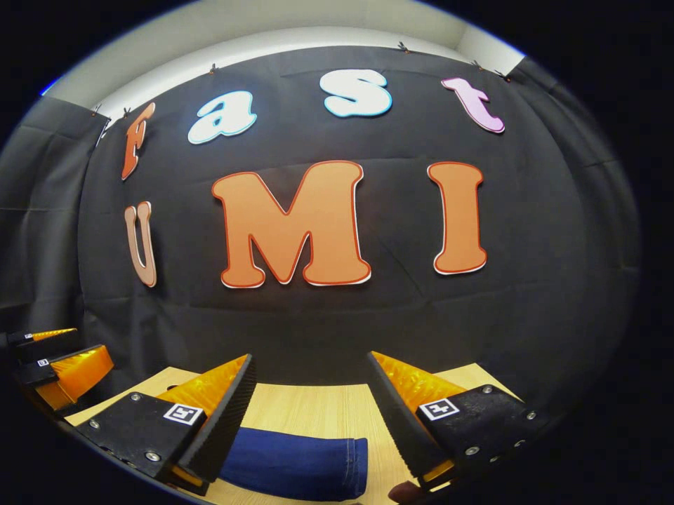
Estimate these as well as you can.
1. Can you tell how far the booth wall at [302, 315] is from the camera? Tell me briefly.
Somewhere near 533 mm.
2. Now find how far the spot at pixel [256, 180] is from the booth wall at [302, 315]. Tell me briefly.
~395 mm
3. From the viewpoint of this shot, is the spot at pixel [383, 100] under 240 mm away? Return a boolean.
false
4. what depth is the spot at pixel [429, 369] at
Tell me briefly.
580 mm from the camera.
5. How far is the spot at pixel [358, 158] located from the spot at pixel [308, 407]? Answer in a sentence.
It's about 742 mm.
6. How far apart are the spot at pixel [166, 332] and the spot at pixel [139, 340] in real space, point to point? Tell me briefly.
About 155 mm, straight-line.
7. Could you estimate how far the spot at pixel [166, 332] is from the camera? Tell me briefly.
Depth: 540 mm.
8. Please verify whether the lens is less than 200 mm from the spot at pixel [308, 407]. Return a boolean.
false
